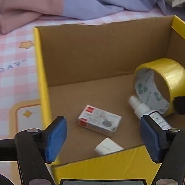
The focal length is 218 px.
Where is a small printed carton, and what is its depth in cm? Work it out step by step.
Location: (99, 120)
Edge pixels: (80, 114), (117, 127)
Span in pixels = sqrt((117 - 80)^2 + (127 - 114)^2) = 39 px
Actual span ≈ 5.7 cm
Distance from the camera = focal length * actual span / span in pixels = 218 * 5.7 / 39 = 31.9 cm
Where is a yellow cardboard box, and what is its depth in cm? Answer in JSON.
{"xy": [42, 82], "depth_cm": 20.7}
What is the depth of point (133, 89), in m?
0.376
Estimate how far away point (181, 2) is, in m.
0.632
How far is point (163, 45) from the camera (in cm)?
38.4
